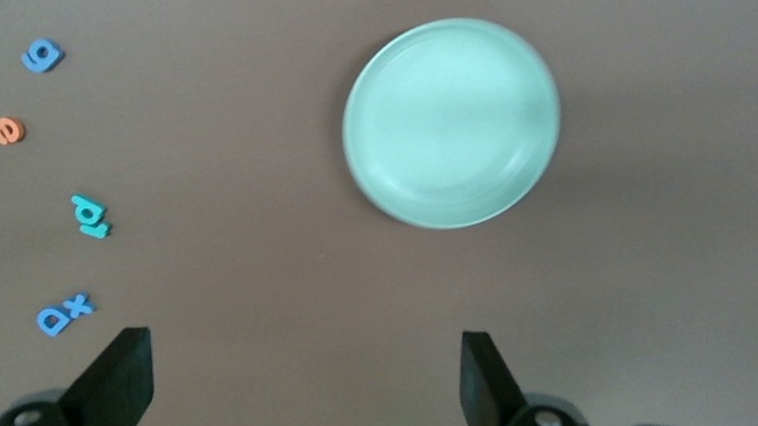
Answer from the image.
[request] Relative to the gripper, where exactly is the mint-green plate at (453, 115): left/right, above/below, ahead/behind?
[reply] 11.7 centimetres to the right, 5.5 centimetres up, 34.9 centimetres forward
